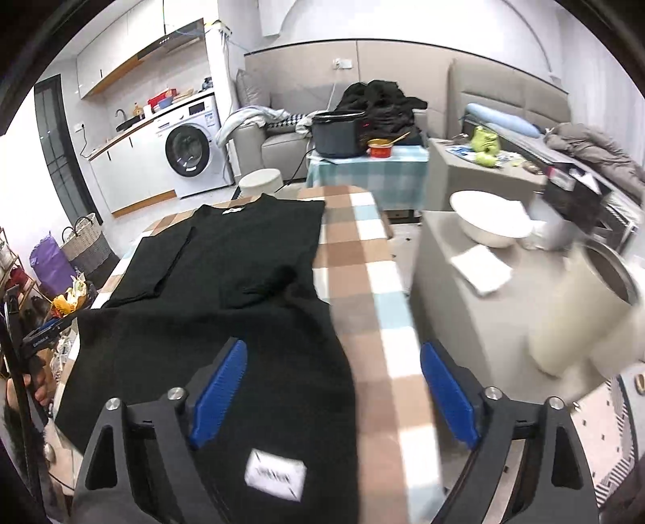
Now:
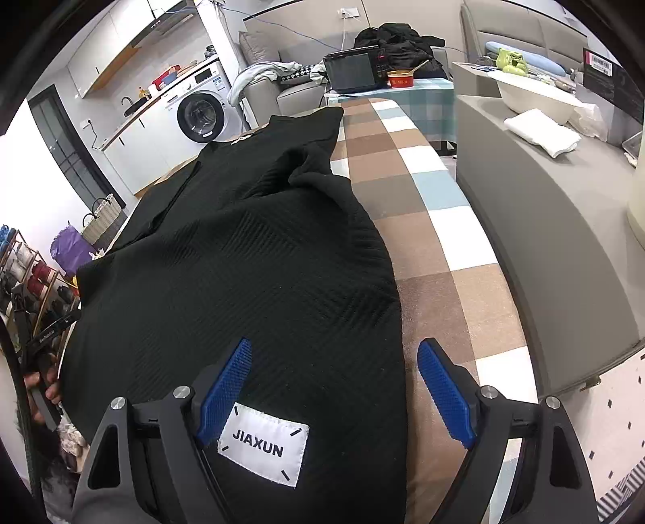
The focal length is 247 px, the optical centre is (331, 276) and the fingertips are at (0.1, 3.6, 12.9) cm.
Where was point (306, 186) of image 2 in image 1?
[296, 306]
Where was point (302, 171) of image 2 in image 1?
[292, 288]
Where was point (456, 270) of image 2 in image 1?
[395, 378]
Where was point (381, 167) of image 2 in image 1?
[351, 284]
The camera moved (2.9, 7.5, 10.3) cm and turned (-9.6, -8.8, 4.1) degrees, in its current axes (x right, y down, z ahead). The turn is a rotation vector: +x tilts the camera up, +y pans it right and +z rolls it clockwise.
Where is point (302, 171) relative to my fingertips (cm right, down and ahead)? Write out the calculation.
Match in image 1: (292, 288)
Lens distortion: too large to triangulate
Estimated depth ≈ 25.0 cm
Right of the camera ≈ -3.2 cm
Down from the camera ≈ -11.4 cm
Offset = (right, down, depth) − fingertips = (-3.2, -11.4, 25.0) − (0.1, 3.6, 12.9) = (-3.3, -15.0, 12.1) cm
Would closing now pinch that exact spot? no
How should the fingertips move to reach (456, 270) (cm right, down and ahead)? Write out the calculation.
Match in image 1: (395, 378)
Lens distortion: too large to triangulate
Estimated depth ≈ 17.4 cm
Right of the camera ≈ 9.7 cm
Down from the camera ≈ -0.5 cm
Offset = (right, down, depth) − fingertips = (9.7, -0.5, 17.4) − (0.1, 3.6, 12.9) = (9.6, -4.1, 4.5) cm
Would closing now pinch that exact spot? no
